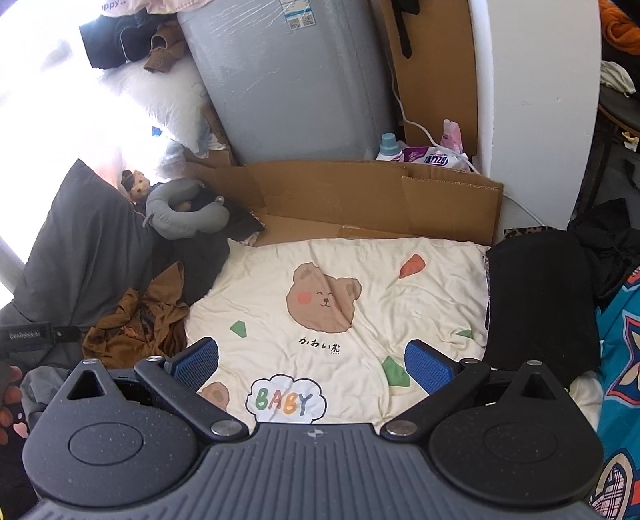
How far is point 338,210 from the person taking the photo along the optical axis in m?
0.895

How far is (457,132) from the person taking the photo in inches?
27.45

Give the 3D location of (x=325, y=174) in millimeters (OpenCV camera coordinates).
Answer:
(20, -277, 807)

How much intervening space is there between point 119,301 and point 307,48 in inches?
34.86

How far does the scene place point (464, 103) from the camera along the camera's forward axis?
0.733 meters

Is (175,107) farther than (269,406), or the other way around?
(175,107)

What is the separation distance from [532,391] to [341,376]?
56.1cm

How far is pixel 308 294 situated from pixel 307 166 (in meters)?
0.364

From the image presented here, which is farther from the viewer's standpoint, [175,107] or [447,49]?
[175,107]

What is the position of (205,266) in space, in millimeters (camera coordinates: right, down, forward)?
(-340, -18, 851)

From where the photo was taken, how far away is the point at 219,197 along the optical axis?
1021mm

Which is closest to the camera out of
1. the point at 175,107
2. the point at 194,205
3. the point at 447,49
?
the point at 447,49

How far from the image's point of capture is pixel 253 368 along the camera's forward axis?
0.663m

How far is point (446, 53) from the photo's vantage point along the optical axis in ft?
2.077

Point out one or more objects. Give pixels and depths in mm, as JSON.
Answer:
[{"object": "cream bear-print blanket", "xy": [360, 264], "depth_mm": 785}, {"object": "crumpled brown garment", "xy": [136, 324], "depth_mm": 775}, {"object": "folded black garment", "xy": [536, 300], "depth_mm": 474}]

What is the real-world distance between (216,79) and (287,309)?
729mm

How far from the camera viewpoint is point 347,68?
626 mm

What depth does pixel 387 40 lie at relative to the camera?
28.72 inches
